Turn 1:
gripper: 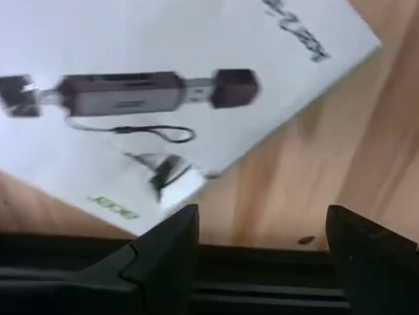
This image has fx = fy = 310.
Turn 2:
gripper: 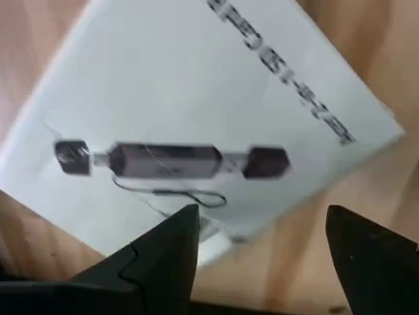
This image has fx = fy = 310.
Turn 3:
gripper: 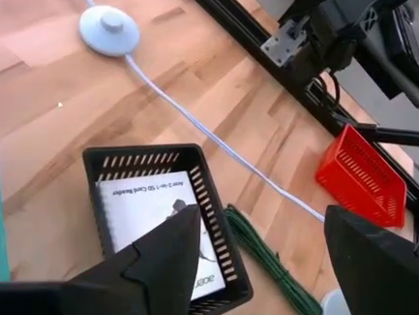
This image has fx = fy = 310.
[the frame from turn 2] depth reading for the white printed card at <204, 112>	94 millimeters
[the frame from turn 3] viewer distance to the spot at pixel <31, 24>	358 millimeters
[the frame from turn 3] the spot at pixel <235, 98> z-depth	477 millimeters
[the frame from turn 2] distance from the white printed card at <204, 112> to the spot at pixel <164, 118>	13 millimeters
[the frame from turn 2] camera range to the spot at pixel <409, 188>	110 millimeters
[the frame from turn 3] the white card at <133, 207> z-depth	272 millimeters
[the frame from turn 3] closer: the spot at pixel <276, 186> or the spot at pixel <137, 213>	the spot at pixel <137, 213>
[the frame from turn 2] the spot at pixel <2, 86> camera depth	123 millimeters
